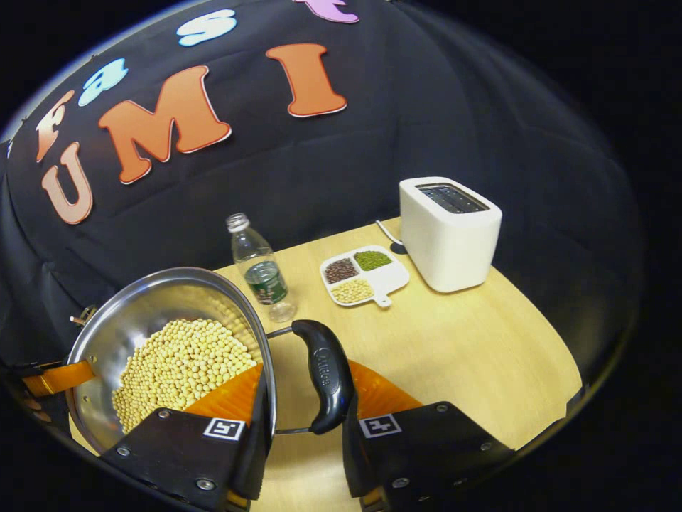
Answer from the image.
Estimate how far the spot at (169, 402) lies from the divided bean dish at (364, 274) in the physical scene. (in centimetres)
~40.0 centimetres
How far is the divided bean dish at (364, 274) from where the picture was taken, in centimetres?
~45.1 centimetres
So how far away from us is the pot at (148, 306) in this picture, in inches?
~7.2 inches
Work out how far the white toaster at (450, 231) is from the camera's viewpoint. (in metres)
~0.307 metres
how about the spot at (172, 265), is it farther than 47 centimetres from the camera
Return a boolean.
true
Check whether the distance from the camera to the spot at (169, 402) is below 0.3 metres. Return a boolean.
true
